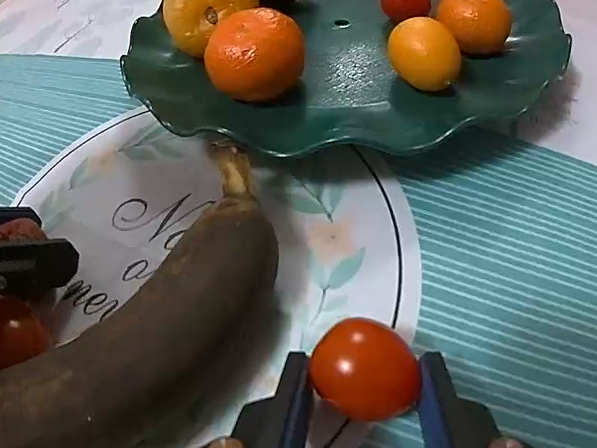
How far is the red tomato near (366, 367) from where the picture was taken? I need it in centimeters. 10.8 cm.
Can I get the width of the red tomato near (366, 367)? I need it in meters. 0.031 m.
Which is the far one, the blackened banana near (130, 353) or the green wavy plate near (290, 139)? The green wavy plate.
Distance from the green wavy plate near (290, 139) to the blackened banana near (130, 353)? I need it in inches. 3.8 in.
